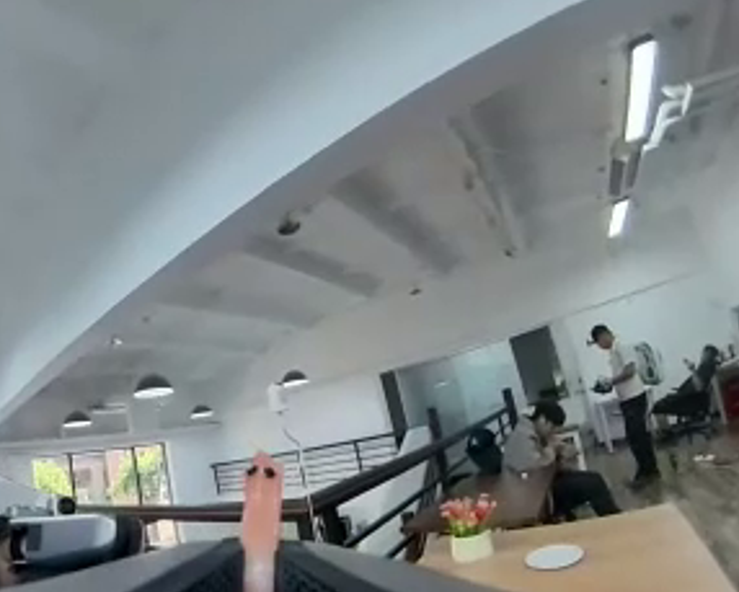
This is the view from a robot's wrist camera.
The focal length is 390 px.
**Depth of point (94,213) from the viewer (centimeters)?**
Approx. 230.0cm.

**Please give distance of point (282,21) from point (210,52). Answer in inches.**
Approx. 20.0in.

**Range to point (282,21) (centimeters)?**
Approx. 161.5cm.

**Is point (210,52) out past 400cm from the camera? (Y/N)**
N.

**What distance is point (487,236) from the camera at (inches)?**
Approx. 243.4in.

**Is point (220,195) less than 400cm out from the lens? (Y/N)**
Y.

